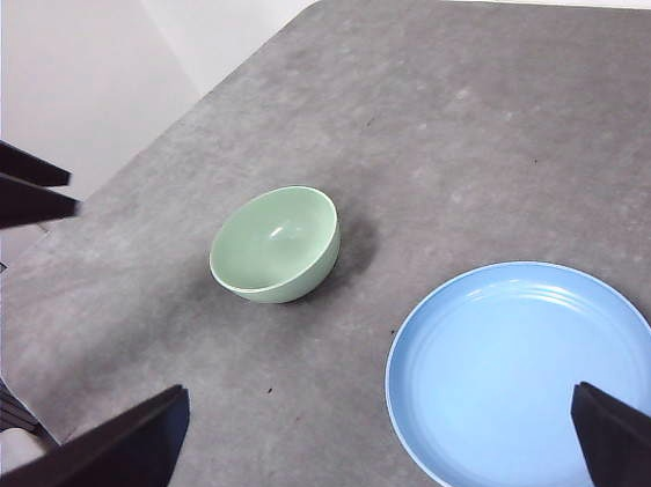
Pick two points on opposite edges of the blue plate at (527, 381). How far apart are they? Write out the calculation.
Real span ≈ 20.1 cm
Edge pixels: (436, 481), (607, 286)
Apparent span = √((607 - 436)² + (481 - 286)²) = 259 px
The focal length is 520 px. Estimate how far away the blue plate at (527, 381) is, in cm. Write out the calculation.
Depth = focal length × real span / apparent span = 520 × 20.1 / 259 = 40.4 cm
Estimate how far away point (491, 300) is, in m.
0.456
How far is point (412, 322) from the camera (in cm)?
45.2
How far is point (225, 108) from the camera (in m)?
0.831
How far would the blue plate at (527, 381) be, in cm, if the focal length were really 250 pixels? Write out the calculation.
Depth = focal length × real span / apparent span = 250 × 20.1 / 259 = 19.4 cm
